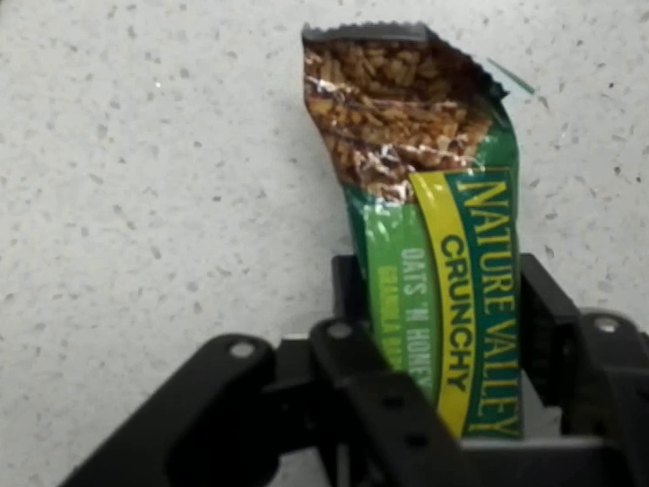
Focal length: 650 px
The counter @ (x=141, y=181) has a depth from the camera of 0.189 meters.
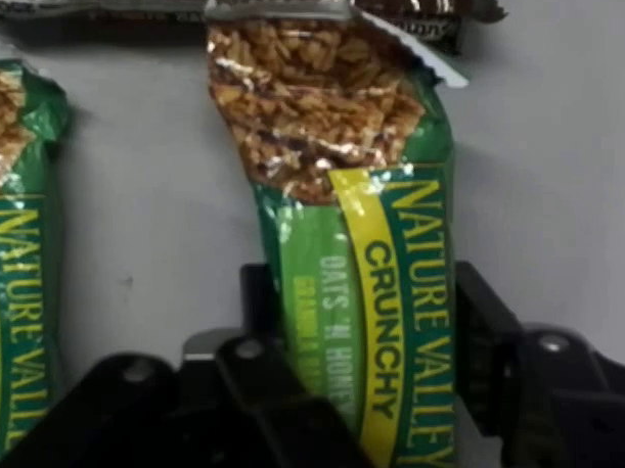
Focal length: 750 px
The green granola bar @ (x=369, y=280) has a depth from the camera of 0.151 meters.
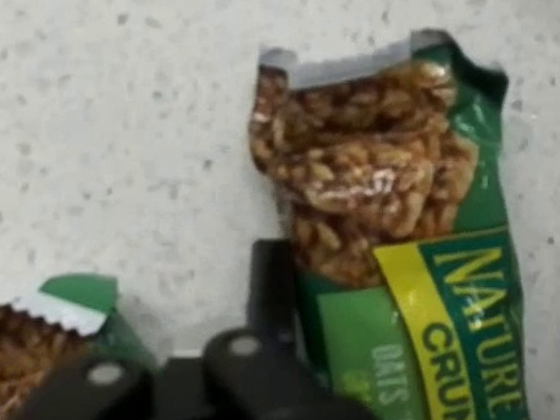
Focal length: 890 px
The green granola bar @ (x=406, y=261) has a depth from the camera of 0.155 meters.
